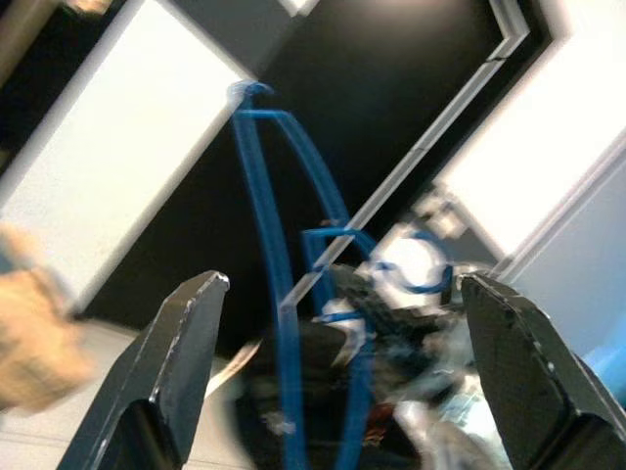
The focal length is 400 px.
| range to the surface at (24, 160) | 1.01m. |
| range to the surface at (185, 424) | 0.08m. |
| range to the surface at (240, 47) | 1.08m. |
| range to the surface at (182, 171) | 1.18m. |
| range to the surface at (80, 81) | 0.99m. |
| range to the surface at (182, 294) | 0.09m. |
